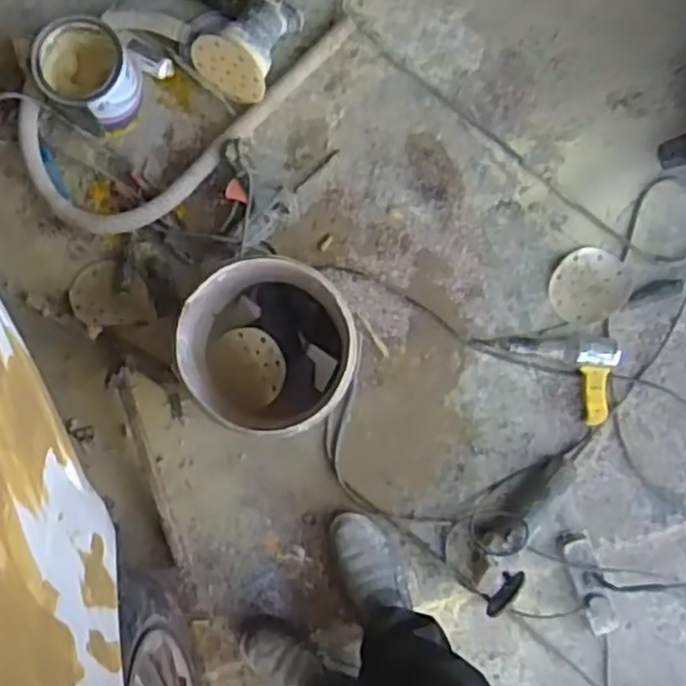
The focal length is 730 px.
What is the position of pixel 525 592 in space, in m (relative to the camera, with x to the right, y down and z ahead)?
(0.324, 0.446, 1.306)

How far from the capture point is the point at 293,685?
121.4cm

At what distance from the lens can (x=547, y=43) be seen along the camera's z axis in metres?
1.392

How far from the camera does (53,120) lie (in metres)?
1.299

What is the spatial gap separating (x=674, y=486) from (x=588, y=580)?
0.745 ft

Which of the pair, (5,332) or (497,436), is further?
(497,436)

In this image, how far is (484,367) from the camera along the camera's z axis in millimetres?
1307

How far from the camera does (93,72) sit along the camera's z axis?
4.227ft

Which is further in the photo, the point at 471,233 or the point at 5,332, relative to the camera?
the point at 471,233

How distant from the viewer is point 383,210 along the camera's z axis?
133.0cm

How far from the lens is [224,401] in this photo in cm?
124.2

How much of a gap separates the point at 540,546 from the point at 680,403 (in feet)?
1.169

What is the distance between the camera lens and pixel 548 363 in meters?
1.302

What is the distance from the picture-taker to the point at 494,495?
4.173 feet

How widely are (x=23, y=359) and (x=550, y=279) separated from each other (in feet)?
2.917

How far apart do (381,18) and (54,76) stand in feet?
1.946

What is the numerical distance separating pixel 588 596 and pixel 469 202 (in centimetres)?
71.7

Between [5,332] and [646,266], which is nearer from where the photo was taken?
[5,332]

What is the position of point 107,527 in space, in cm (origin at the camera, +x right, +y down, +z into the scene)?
(-30.2, 23.7, 91.4)

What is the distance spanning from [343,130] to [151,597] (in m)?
0.859

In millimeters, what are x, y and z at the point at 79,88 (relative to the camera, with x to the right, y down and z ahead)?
(-468, -452, 1288)
